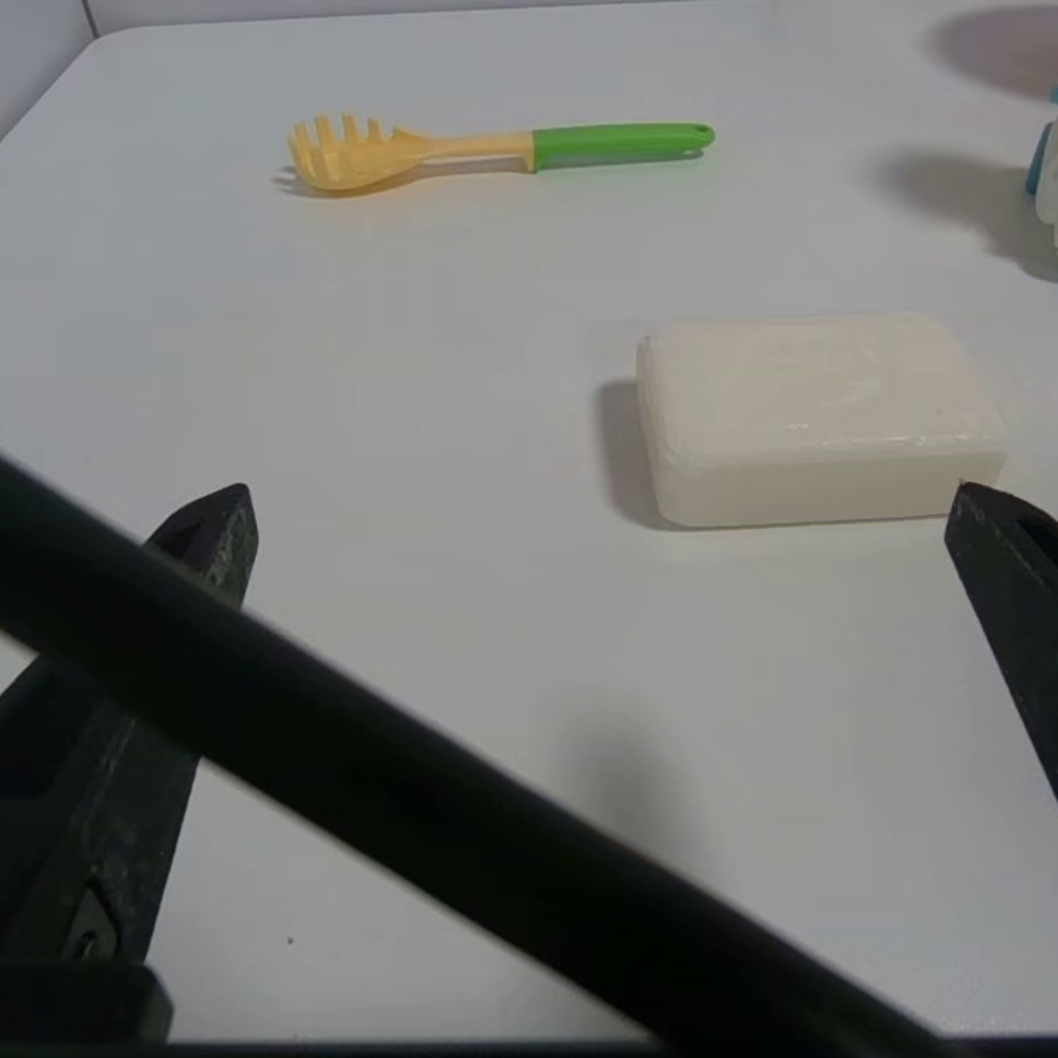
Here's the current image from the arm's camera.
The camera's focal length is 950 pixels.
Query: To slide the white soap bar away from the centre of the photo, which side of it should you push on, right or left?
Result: left
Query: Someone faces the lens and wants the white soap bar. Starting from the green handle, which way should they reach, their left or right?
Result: left
